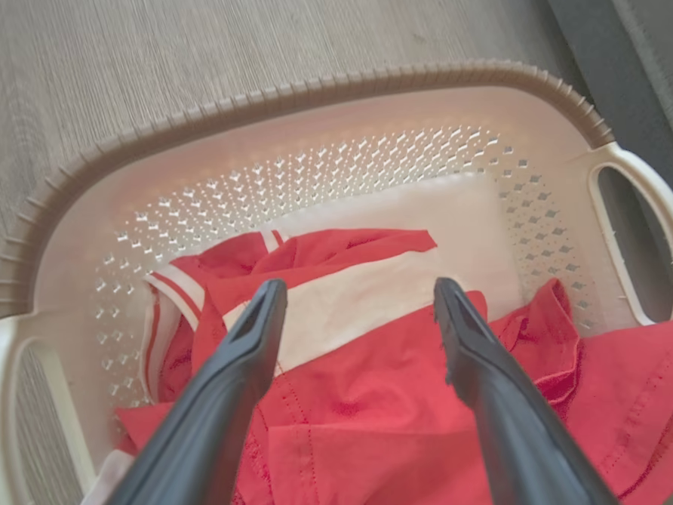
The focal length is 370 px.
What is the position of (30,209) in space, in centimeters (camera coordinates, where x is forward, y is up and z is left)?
(14.2, 1.6, 11.2)

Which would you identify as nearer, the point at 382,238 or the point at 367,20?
the point at 382,238

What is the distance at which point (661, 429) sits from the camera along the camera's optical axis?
0.150 m

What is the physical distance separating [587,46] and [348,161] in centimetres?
26.2

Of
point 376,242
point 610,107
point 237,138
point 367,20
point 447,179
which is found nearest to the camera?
point 237,138

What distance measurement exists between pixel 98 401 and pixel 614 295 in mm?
272

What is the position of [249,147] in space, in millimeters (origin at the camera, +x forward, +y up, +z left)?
(175, 49, 40)

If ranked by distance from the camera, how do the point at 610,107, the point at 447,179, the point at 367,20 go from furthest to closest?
the point at 367,20 > the point at 610,107 > the point at 447,179

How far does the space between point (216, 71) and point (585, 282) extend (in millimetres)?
327

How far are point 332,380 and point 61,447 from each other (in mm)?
224

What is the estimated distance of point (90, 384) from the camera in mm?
171

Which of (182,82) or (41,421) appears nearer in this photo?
(41,421)

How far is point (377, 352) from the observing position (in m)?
0.193

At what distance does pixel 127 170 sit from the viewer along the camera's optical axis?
155mm

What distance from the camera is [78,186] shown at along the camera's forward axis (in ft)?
0.485

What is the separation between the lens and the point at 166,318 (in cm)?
21.6

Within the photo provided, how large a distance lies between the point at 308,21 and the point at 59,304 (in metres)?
0.305

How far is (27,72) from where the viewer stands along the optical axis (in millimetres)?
300

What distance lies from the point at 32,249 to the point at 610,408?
267 millimetres

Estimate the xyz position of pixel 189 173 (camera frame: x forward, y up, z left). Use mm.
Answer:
(176, 36, 67)

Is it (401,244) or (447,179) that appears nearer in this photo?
(401,244)

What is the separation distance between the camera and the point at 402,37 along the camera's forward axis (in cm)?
34.8

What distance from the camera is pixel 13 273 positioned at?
141 mm
